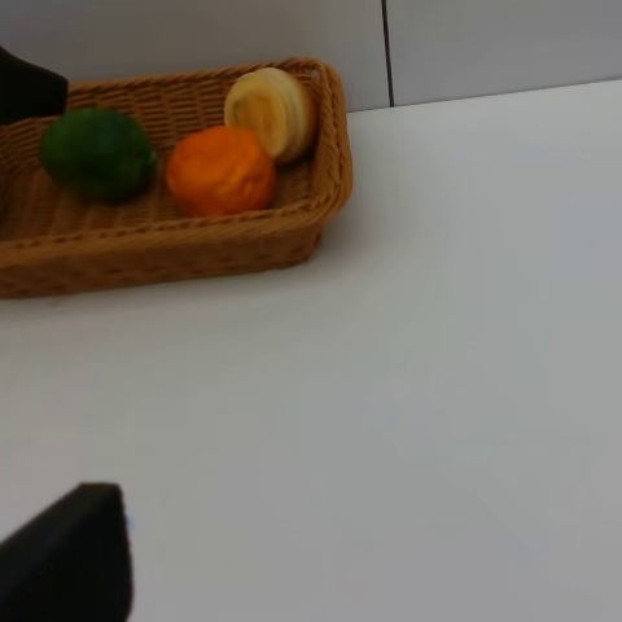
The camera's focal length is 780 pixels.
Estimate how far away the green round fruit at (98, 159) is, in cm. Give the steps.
Real size ≈ 6.5 cm
Edges: (98, 109), (98, 200)
Size in the image = 200 − 109 = 91 px
Distance = focal length × real size ÷ size in the image = 780 × 6.5 ÷ 91 = 55.7 cm
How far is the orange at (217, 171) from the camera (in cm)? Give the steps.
Real size ≈ 7.4 cm
Edges: (168, 179), (273, 162)
Size in the image = √((273 − 168)² + (179 − 162)²) = 106 px
Distance = focal length × real size ÷ size in the image = 780 × 7.4 ÷ 106 = 54.5 cm
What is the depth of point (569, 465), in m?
0.42
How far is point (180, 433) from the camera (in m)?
0.46
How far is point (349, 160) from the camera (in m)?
0.52
